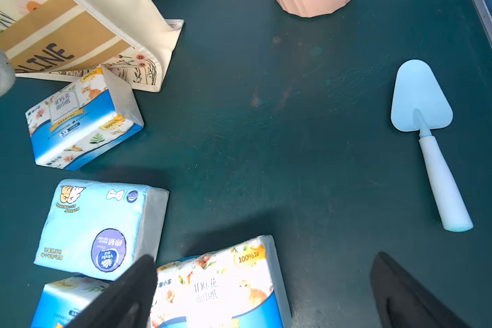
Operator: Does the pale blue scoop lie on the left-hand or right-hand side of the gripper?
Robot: right
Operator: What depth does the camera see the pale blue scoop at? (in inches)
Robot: approximately 11.4 inches
